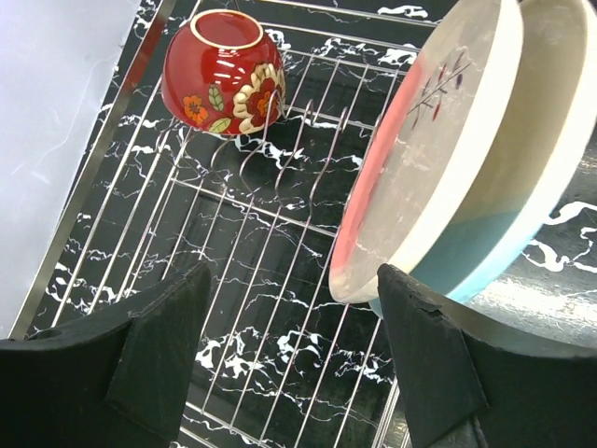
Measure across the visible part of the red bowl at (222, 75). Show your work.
Real size: about 10.2 cm
Edge pixels: (163, 72), (283, 72)
Apparent size = 283 - 163 = 120 px
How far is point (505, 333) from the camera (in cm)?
8.0
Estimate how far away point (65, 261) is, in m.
0.426
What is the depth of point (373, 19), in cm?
39.3
